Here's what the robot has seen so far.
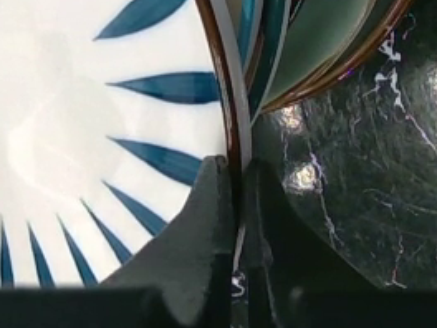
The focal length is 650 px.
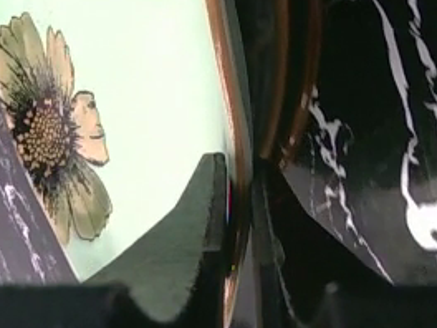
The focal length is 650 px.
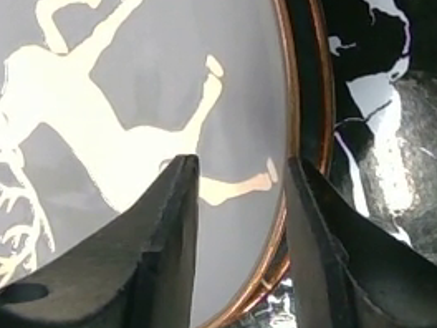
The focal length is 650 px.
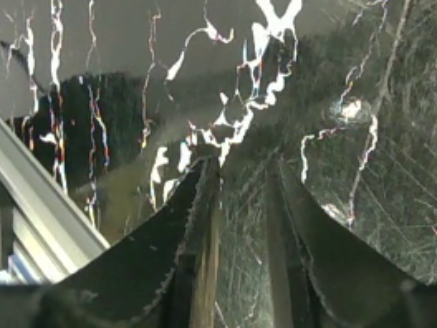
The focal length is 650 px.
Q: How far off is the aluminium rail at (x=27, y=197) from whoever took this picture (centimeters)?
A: 44.5 cm, roughly.
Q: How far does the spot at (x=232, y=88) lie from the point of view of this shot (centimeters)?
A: It's 24.1 cm away.
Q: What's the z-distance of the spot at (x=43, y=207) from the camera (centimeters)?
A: Estimated at 42.5 cm.
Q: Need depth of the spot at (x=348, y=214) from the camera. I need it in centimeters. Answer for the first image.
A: Around 27.8 cm.
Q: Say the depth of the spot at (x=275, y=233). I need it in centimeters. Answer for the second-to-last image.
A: That's 16.1 cm.
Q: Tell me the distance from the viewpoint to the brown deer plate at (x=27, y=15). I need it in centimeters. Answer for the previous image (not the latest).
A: That's 19.1 cm.
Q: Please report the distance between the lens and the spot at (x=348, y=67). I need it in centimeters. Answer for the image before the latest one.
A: About 17.1 cm.
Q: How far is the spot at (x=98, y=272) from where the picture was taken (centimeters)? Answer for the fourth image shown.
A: Close to 8.6 cm.
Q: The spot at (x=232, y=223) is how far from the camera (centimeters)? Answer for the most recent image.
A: It's 26.3 cm away.
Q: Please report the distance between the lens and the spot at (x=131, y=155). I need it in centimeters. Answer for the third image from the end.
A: 22.4 cm.
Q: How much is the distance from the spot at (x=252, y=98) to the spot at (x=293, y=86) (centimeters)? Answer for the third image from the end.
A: About 1.0 cm, straight-line.
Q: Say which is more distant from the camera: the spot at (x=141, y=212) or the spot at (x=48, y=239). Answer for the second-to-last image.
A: That would be the spot at (x=48, y=239).
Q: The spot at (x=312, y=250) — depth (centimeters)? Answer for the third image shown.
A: 9.9 cm from the camera.
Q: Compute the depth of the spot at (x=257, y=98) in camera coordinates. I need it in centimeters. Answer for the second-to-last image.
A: It's 14.7 cm away.
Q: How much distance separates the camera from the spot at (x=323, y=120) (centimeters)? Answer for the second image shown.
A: 19.6 cm.
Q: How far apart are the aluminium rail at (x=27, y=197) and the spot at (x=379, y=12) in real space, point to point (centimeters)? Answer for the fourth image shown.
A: ~32.4 cm
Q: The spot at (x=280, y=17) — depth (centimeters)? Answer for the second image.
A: Looks like 13.4 cm.
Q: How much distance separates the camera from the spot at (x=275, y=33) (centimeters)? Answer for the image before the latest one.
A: 13.4 cm from the camera.
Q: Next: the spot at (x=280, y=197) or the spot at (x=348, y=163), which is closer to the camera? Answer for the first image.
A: The spot at (x=280, y=197) is closer to the camera.
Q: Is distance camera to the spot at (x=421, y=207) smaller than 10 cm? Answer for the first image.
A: no
